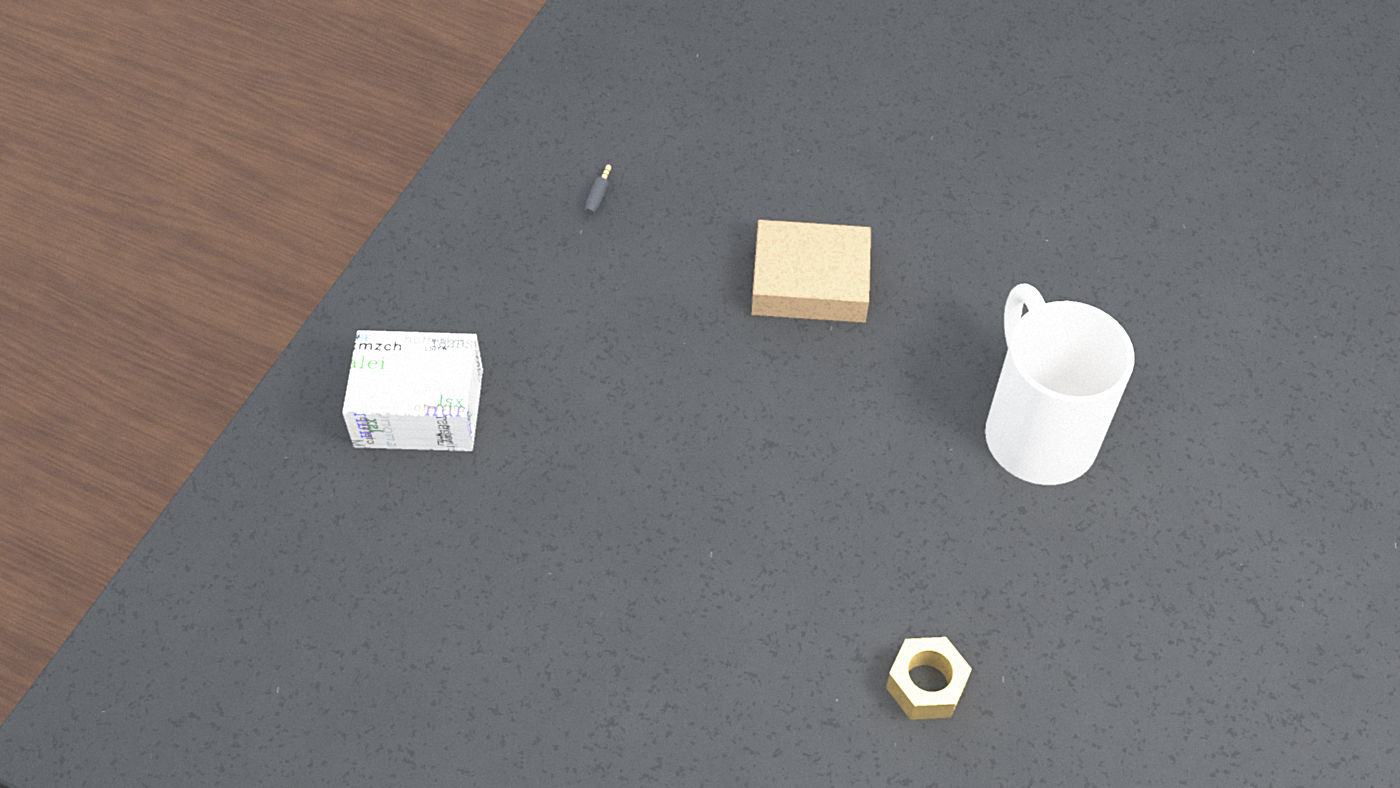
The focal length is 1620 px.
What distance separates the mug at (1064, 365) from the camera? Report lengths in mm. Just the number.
975
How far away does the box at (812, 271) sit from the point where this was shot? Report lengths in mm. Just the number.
1024
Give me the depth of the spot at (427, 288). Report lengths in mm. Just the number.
1043
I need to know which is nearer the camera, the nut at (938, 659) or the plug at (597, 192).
nut
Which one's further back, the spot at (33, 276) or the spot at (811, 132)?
spot at (33, 276)
